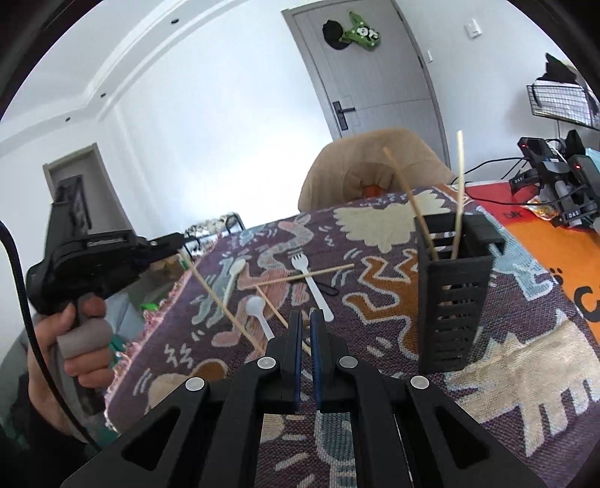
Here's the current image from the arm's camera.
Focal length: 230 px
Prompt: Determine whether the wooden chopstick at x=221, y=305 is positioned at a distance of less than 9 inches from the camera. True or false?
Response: False

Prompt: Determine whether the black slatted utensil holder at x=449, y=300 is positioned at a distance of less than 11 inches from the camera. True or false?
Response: True

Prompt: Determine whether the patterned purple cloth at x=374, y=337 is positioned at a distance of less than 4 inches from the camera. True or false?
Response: False

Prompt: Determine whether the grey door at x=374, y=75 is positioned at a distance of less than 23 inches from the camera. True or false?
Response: False

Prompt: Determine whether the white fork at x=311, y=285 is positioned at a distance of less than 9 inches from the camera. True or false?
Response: False

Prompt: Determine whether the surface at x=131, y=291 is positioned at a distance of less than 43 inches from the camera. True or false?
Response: False

